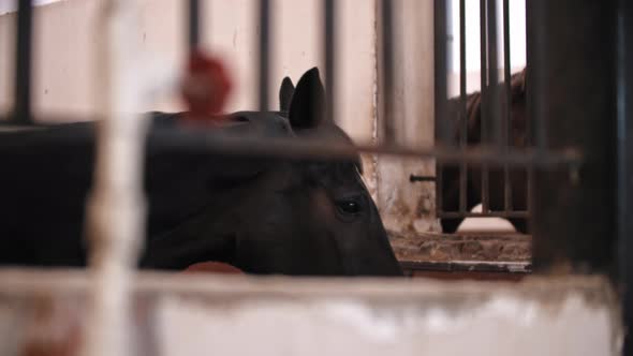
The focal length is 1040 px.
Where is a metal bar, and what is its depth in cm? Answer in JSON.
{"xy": [347, 151], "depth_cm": 175.3}
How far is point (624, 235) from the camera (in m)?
1.992
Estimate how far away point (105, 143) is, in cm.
150.8
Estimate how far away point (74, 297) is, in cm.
154.8
